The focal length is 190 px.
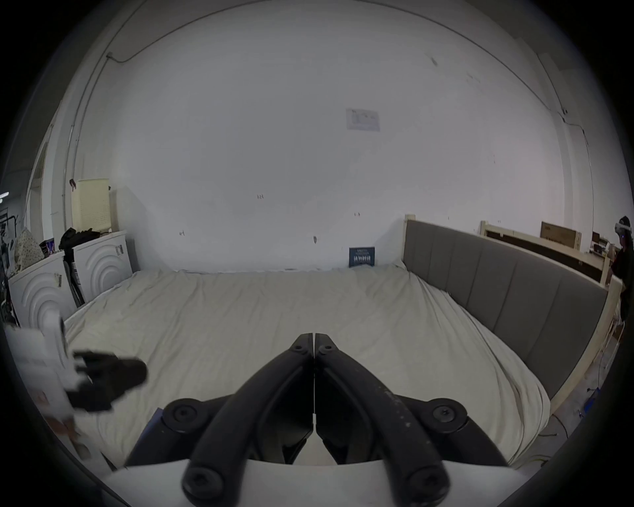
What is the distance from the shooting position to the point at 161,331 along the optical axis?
1.595 feet

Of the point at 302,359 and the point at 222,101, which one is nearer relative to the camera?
the point at 302,359

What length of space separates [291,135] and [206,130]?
0.605 m

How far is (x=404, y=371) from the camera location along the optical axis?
390mm

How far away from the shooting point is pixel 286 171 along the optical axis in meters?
1.078

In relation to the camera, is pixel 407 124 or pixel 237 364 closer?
pixel 237 364

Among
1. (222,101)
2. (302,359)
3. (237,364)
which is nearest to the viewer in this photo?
(302,359)

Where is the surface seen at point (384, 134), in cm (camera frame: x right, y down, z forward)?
(44.9, -79.6, 103.4)

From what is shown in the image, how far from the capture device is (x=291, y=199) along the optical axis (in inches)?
44.29

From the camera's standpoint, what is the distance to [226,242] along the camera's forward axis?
1.170m

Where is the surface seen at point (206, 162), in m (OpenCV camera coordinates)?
(-0.741, -0.614, 1.023)

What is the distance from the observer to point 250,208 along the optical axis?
112.5 cm

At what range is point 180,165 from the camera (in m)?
1.007

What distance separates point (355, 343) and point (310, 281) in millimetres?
511

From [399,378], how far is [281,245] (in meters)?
0.997

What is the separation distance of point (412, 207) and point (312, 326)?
105.1cm

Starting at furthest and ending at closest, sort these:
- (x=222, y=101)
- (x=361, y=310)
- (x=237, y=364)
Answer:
(x=222, y=101) > (x=361, y=310) > (x=237, y=364)

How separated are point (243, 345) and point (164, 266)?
1237mm

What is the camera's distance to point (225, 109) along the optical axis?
36.37 inches

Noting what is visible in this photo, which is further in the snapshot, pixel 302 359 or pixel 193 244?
pixel 193 244

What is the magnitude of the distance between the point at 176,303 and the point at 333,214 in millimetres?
1005

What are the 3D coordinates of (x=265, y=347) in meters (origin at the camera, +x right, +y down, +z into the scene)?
(-0.152, 0.277, 0.500)

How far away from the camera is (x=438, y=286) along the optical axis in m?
0.737
